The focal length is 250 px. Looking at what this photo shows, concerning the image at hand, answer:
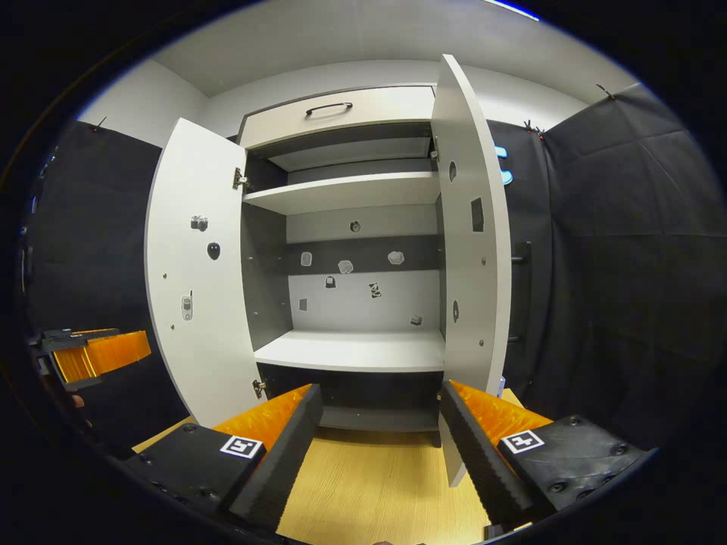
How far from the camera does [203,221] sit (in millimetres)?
423

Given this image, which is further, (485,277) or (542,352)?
(542,352)

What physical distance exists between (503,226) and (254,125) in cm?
69.4

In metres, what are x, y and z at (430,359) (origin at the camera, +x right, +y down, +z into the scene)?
(0.145, 0.215, 0.485)

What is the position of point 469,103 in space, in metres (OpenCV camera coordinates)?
(0.107, -0.204, 0.177)

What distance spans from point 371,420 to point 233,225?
0.634 m

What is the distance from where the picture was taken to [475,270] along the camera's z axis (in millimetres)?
246

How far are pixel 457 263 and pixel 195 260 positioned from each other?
1.586 ft

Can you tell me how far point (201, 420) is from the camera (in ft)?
1.028

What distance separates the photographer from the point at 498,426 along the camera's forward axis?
7.6cm

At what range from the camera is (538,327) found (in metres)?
0.802

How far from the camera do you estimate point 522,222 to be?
2.619ft

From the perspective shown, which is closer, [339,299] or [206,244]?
[206,244]

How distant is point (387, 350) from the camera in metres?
0.566

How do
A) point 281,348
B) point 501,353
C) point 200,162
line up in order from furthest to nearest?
1. point 281,348
2. point 200,162
3. point 501,353

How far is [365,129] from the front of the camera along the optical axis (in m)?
0.499

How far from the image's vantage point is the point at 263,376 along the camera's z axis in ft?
1.853

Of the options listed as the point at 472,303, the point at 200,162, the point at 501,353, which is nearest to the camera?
the point at 501,353

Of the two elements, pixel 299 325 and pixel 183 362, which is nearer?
pixel 183 362

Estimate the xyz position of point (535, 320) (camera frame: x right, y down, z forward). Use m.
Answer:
(0.712, 0.223, 0.805)

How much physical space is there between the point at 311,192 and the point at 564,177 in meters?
1.015

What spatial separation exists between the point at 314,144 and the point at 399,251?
0.428m

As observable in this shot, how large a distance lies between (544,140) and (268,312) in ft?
4.621
